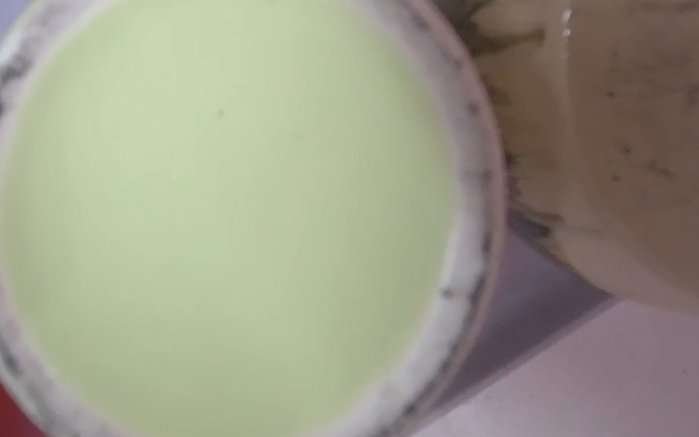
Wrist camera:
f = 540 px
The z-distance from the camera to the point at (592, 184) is 104 mm.
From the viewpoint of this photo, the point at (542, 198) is 113 mm away.
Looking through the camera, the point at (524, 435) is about 200 mm away.
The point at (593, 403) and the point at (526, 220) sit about 103 mm from each other.
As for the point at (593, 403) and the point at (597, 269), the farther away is the point at (593, 403).
